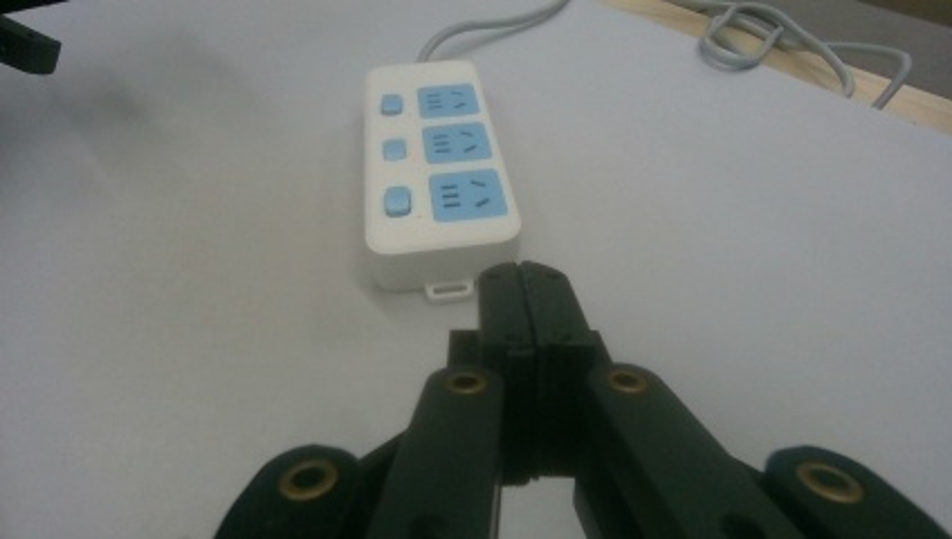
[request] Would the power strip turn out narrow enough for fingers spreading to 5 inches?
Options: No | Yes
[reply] Yes
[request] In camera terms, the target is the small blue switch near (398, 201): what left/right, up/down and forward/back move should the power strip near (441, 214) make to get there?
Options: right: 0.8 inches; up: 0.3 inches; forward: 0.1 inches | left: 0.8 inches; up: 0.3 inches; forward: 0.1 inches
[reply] left: 0.8 inches; up: 0.3 inches; forward: 0.1 inches
